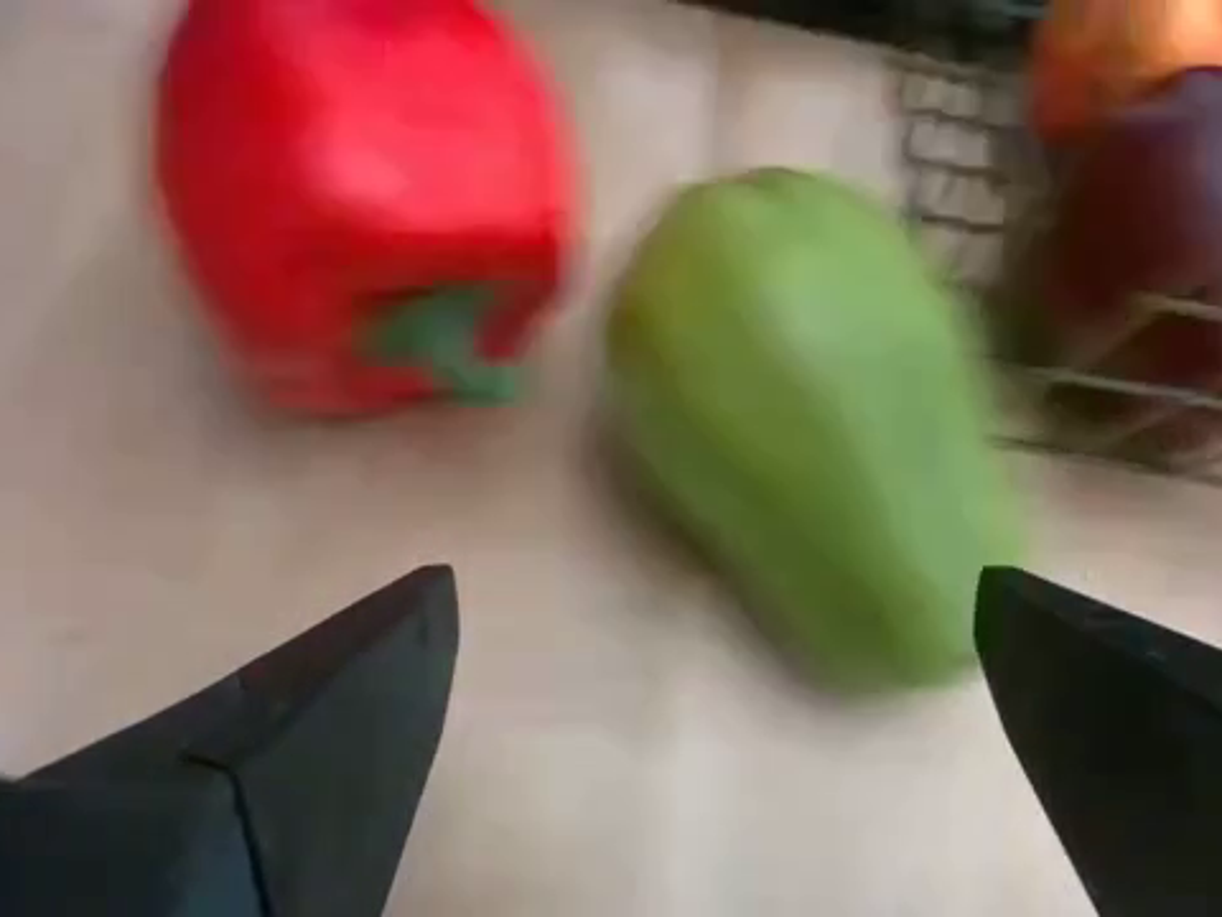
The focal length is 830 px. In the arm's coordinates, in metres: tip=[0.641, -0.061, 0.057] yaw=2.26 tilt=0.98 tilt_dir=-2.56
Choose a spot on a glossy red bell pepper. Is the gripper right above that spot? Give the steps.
Glossy red bell pepper: pixel (365, 187)
Spot straight below the gripper: (654, 721)
Offset right in the picture ≈ -0.055 m
Offset up in the picture ≈ 0.057 m
Picture right, in the arm's axes = (cos(yaw), sin(yaw)) = (cos(2.26), sin(2.26)) = (-0.636, 0.772)
Picture up, in the arm's axes = (-sin(yaw), cos(yaw)) = (-0.772, -0.636)
Move = offset right × picture right + offset up × picture up = -0.055 × (-0.636, 0.772) + 0.057 × (-0.772, -0.636) = (-0.009, -0.079) m
Goal = tip + move = (0.641, -0.061) + (-0.009, -0.079) = (0.632, -0.140) m
Length of the move = √((-0.009)² + (-0.079)²) = 0.080 m
Lined up (within 0.02 m)? 0.080 ≥ 0.02, so no
